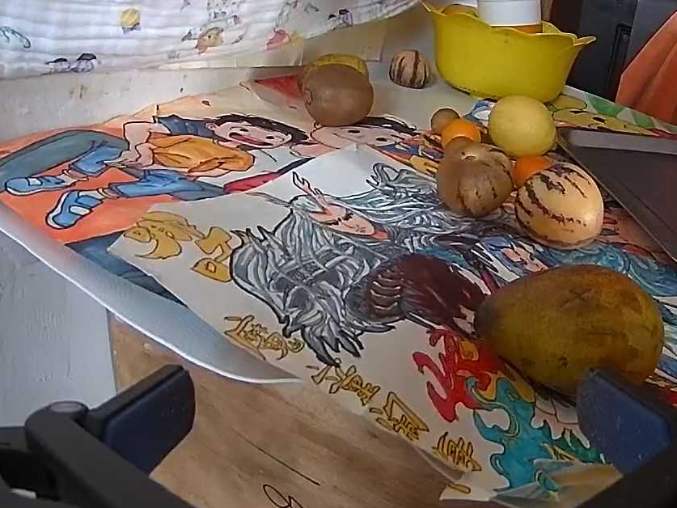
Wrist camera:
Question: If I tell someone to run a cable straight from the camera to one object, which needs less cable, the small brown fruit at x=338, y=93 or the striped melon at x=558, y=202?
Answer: The striped melon.

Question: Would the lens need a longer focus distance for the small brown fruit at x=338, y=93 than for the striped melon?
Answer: Yes.

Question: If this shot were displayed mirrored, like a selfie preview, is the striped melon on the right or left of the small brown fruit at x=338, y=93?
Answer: Left.

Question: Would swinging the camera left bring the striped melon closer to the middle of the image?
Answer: No.

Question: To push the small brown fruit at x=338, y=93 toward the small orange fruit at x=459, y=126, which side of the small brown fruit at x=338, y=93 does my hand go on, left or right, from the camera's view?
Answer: Left.

